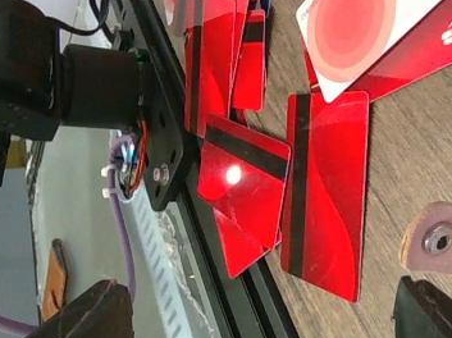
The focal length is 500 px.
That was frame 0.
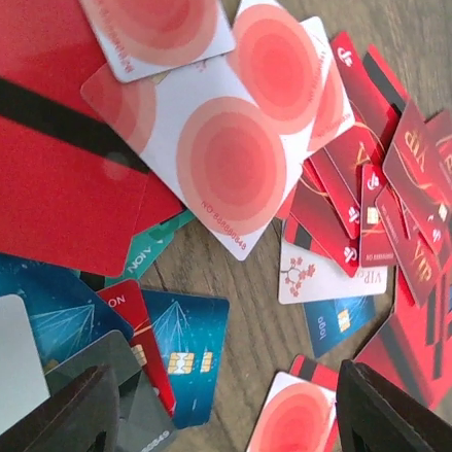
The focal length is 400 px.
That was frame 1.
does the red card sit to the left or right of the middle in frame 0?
Right.

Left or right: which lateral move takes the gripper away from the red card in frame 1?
Right.

